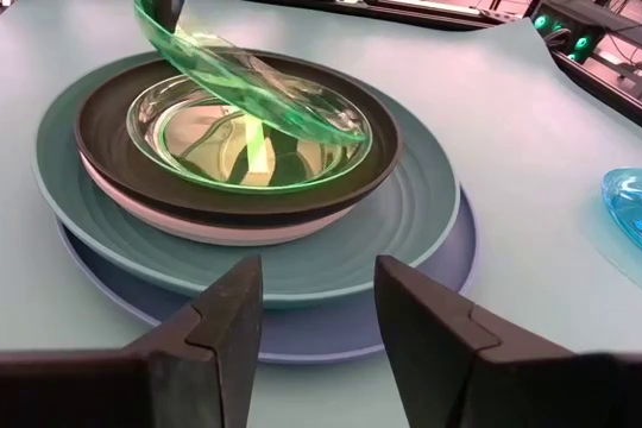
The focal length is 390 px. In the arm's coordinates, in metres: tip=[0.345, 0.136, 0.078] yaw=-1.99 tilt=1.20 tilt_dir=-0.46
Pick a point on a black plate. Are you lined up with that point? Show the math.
Black plate: pixel (207, 206)
Where the gripper would land if lowered straight down: (284, 415)
Offset right in the image ≈ -0.045 m
Offset up in the image ≈ 0.074 m
Image right, in the arm's axes = (cos(yaw), sin(yaw)) = (cos(-1.99), sin(-1.99)) = (-0.407, -0.913)
Image up, in the arm's axes = (-sin(yaw), cos(yaw)) = (0.913, -0.407)
Move = offset right · image right + offset up · image up = -0.045 · (-0.407, -0.913) + 0.074 · (0.913, -0.407) = (0.086, 0.011) m
Target = tip + move = (0.345, 0.136) + (0.086, 0.011) = (0.431, 0.147) m
Distance to move = √(0.086² + 0.011²) = 0.087 m
Lined up (within 0.02 m)? 0.087 ≥ 0.02, so no
